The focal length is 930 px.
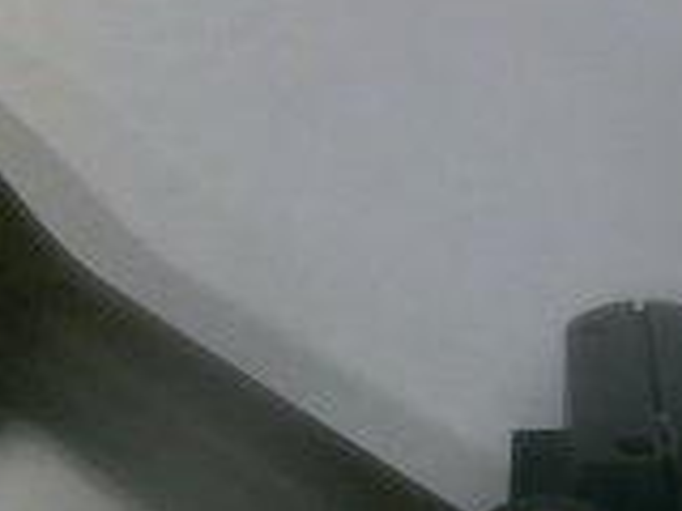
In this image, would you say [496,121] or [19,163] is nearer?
[496,121]

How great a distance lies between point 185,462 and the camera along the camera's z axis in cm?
9.2

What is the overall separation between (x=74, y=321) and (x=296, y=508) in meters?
0.033

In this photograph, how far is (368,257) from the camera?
0.425 ft

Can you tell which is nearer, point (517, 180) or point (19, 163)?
point (517, 180)

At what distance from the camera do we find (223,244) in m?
0.138

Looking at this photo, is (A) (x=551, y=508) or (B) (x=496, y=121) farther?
(B) (x=496, y=121)

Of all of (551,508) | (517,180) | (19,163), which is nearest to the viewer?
(551,508)

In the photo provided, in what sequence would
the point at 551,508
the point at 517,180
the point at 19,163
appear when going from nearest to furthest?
the point at 551,508 < the point at 517,180 < the point at 19,163

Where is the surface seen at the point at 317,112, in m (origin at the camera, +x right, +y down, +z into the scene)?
(-0.003, -0.021, 0.143)

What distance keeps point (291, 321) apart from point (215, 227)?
20 mm

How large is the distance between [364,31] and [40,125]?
5.2 centimetres

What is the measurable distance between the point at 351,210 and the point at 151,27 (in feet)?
0.164

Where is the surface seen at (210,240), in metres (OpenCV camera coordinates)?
(-0.017, -0.002, 0.139)

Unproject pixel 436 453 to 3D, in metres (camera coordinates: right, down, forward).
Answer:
(0.012, 0.024, 0.114)

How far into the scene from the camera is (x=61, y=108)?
158mm

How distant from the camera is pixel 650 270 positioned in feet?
0.380

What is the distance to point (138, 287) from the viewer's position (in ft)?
0.456

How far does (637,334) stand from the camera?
0.092 metres

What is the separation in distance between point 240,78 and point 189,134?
0.012 m

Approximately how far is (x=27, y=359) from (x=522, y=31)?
8.1cm

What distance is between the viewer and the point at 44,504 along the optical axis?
0.127 m

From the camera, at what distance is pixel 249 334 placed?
130 mm
